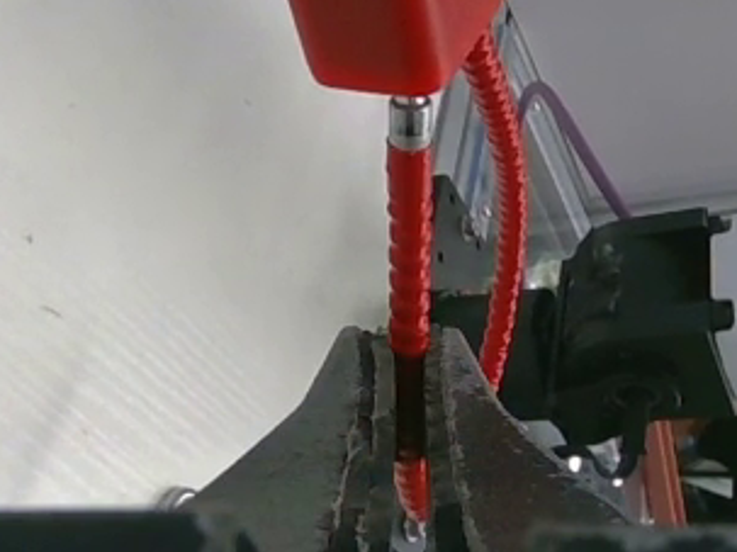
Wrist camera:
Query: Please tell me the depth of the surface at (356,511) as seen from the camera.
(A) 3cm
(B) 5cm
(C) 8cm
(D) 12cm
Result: C
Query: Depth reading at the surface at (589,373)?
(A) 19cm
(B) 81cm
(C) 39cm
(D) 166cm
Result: C
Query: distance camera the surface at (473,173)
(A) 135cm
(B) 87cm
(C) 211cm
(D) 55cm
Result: D
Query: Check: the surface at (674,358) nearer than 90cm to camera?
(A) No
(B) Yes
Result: B
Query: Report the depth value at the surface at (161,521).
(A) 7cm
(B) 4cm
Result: B
